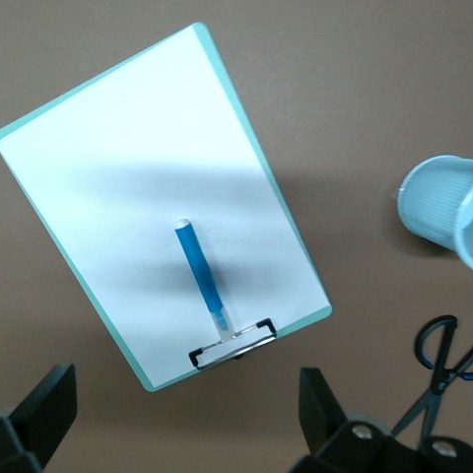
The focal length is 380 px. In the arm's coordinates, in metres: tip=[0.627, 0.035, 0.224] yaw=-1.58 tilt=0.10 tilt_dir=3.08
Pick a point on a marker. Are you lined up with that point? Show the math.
Marker: at (201, 271)
Spot straight below the gripper: (204, 250)
Offset right in the picture ≈ -0.002 m
Offset up in the picture ≈ -0.019 m
Picture right, in the arm's axes = (cos(yaw), sin(yaw)) = (cos(-1.58), sin(-1.58)) = (-0.009, -1.000)
Picture up, in the arm's axes = (-sin(yaw), cos(yaw)) = (1.000, -0.009)
Move = offset right × picture right + offset up × picture up = -0.002 × (-0.009, -1.000) + (-0.019) × (1.000, -0.009) = (-0.019, 0.002) m
Goal = tip + move = (0.627, 0.035) + (-0.019, 0.002) = (0.608, 0.037) m
Length of the move = √((-0.019)² + 0.002²) = 0.019 m
Lined up (within 0.02 m)? 0.019 < 0.02, so yes
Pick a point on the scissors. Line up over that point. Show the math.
Scissors: at (444, 374)
Spot straight below the gripper: (204, 250)
Offset right in the picture ≈ 0.260 m
Offset up in the picture ≈ -0.145 m
Picture right, in the arm's axes = (cos(yaw), sin(yaw)) = (cos(-1.58), sin(-1.58)) = (-0.009, -1.000)
Picture up, in the arm's axes = (-sin(yaw), cos(yaw)) = (1.000, -0.009)
Move = offset right × picture right + offset up × picture up = 0.260 × (-0.009, -1.000) + (-0.145) × (1.000, -0.009) = (-0.147, -0.259) m
Goal = tip + move = (0.627, 0.035) + (-0.147, -0.259) = (0.480, -0.224) m
Length of the move = √((-0.147)² + (-0.259)²) = 0.298 m
Lined up to begin with (within 0.02 m)? 0.298 ≥ 0.02, so no
